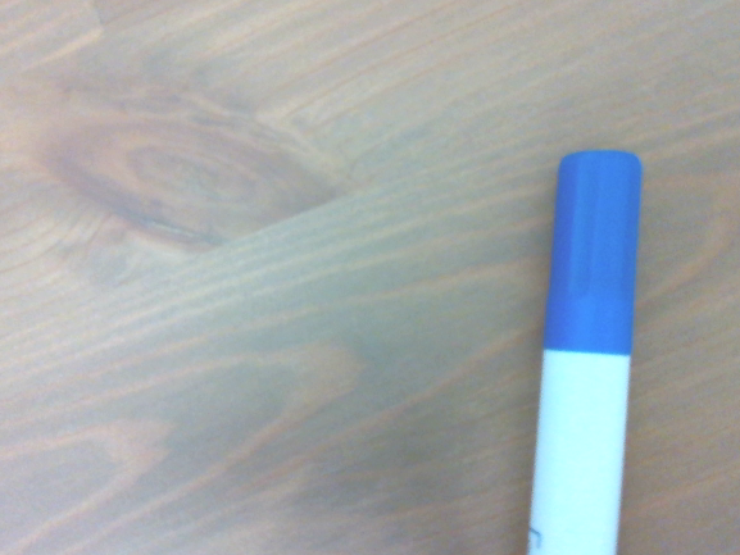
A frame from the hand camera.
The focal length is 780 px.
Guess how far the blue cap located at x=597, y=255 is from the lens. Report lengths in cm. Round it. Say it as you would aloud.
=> Thirteen centimetres
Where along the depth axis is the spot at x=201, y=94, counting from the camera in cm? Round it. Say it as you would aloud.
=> Fifteen centimetres
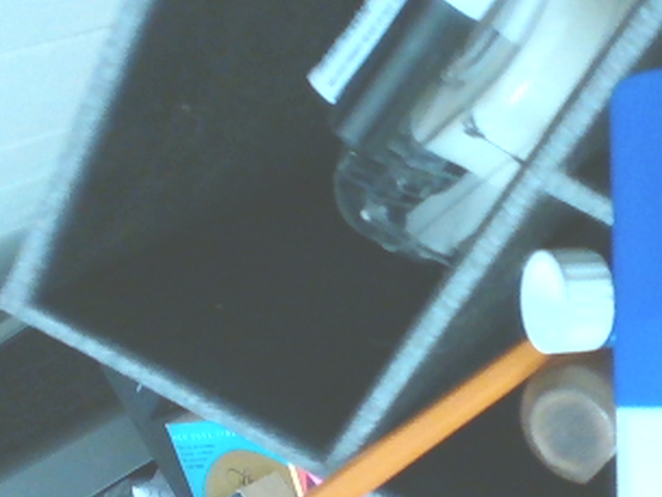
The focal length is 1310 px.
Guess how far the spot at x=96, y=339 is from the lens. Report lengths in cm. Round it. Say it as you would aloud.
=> Twenty-six centimetres
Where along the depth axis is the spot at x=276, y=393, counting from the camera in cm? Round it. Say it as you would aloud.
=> Twenty-seven centimetres
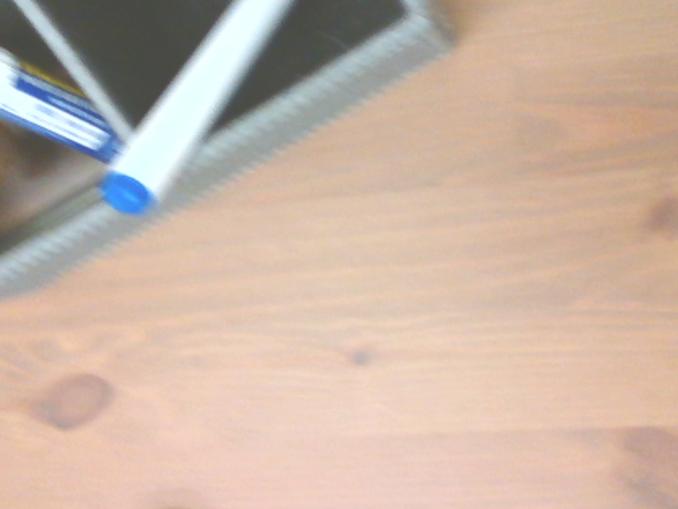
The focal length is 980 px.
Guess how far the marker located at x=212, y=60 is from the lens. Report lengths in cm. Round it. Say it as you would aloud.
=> Twenty-seven centimetres
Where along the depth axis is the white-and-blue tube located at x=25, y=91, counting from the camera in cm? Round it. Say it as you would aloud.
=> Twenty-eight centimetres
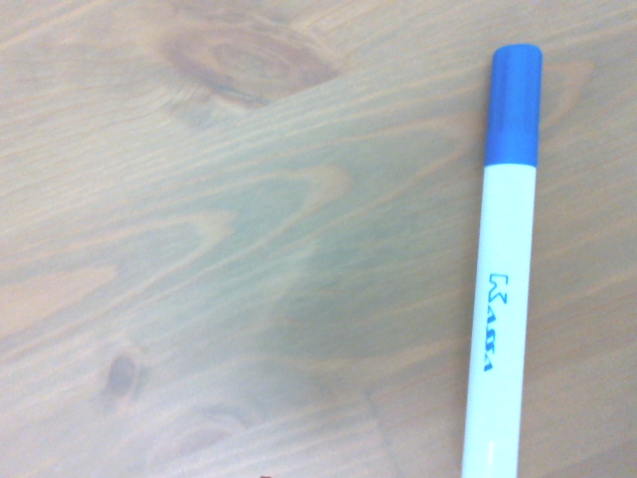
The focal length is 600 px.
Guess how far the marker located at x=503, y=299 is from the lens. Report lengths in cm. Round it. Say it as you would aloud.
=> Seventeen centimetres
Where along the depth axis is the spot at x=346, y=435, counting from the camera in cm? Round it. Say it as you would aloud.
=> Eighteen centimetres
